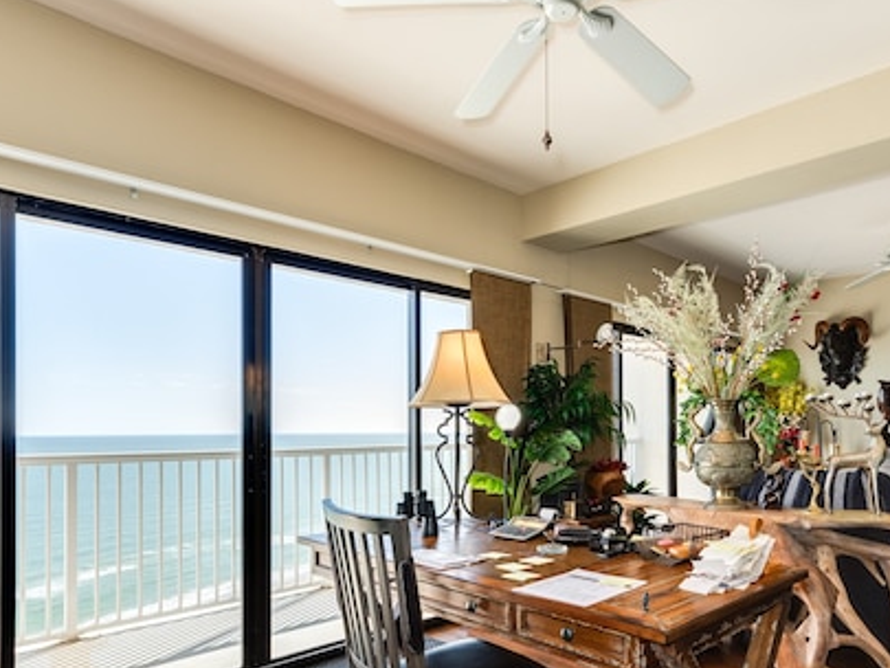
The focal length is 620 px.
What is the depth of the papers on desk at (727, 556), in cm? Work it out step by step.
Opposite edges: (679, 587), (774, 539)
Physical size ≈ 28.2 cm
Size in the image = sqrt((774 - 679)^2 + (587 - 539)^2) = 106 px
Depth = focal length * physical size / size in the image = 620 * 28.2 / 106 = 164.9 cm
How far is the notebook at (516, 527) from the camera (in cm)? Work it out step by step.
Opposite edges: (491, 529), (548, 529)
Physical size ≈ 22.0 cm
Size in the image = 548 - 491 = 57 px
Depth = focal length * physical size / size in the image = 620 * 22.0 / 57 = 239.3 cm
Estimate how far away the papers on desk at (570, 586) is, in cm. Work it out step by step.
Opposite edges: (514, 591), (644, 583)
Physical size ≈ 34.9 cm
Size in the image = sqrt((644 - 514)^2 + (591 - 583)^2) = 130 px
Depth = focal length * physical size / size in the image = 620 * 34.9 / 130 = 166.4 cm
